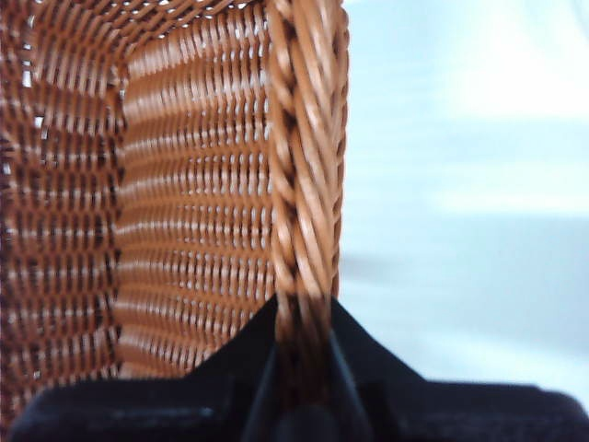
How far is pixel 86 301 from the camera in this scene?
246mm

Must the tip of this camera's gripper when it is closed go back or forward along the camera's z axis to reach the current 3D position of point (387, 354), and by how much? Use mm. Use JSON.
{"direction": "back", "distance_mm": 32}

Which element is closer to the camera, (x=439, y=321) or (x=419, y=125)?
(x=439, y=321)

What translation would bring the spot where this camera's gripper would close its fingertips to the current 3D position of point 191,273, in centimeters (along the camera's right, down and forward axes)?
(-5.7, -0.3, 8.7)

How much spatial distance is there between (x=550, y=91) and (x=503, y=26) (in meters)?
0.053

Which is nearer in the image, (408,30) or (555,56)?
(555,56)

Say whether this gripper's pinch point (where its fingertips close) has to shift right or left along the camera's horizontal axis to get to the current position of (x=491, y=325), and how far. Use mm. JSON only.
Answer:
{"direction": "right", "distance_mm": 101}

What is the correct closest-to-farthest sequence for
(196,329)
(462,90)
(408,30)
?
1. (196,329)
2. (462,90)
3. (408,30)

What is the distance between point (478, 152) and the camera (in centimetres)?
24.7

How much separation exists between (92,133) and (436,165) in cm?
20.6

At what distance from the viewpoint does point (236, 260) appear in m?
0.192

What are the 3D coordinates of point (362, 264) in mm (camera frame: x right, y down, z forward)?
(38, 29, 264)

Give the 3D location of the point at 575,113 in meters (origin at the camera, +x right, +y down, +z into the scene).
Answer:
(0.150, -0.058, 0.228)

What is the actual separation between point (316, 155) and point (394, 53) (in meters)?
0.217

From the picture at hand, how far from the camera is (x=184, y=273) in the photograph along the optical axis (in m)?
0.213

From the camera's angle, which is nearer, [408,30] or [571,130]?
[571,130]

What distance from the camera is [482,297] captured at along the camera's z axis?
0.754 ft

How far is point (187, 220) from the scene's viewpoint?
21.3 centimetres

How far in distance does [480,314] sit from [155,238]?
0.601 feet

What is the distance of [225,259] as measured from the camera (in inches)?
7.70

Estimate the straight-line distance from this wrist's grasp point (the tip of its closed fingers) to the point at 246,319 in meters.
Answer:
0.070

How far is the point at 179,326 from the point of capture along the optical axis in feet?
0.701

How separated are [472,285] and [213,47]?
18.6cm

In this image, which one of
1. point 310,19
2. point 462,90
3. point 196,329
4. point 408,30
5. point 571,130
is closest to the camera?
point 310,19

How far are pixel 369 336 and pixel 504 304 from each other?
0.158 meters

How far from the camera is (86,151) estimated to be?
24.2cm

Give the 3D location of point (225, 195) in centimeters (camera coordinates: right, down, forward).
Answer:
(-3.7, -1.1, 19.7)
